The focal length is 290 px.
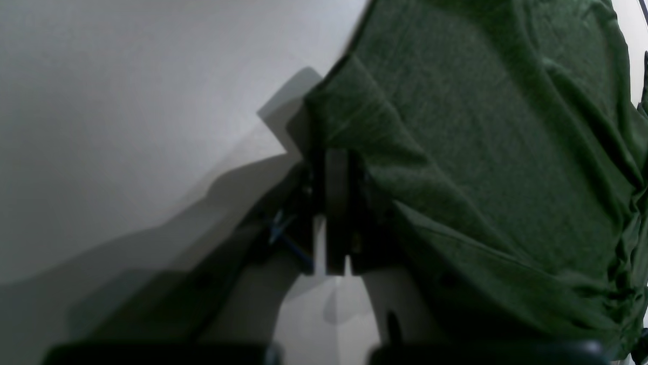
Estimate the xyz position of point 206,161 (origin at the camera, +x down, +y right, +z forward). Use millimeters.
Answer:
(-7, -42, 106)

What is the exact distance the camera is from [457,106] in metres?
0.197

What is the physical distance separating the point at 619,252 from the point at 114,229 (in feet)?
1.672

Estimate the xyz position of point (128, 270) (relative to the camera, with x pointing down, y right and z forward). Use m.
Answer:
(0.029, -0.064, 0.096)

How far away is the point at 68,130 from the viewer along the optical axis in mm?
87

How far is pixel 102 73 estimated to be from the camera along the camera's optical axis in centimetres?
9.0

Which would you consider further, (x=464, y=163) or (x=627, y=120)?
(x=627, y=120)

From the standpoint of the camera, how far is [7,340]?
0.083 meters

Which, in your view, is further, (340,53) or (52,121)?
(340,53)

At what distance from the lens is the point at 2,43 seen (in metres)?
0.078

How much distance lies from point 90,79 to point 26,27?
0.019 meters

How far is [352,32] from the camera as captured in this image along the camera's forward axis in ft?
0.444

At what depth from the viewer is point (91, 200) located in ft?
0.298

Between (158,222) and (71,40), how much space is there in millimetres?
60

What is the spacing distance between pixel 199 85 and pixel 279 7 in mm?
46

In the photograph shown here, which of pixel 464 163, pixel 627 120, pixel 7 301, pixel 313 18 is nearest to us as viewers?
pixel 7 301

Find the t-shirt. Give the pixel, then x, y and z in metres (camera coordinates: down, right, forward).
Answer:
[490,149], at (-0.025, 0.126, 0.218)

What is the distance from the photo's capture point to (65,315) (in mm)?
89
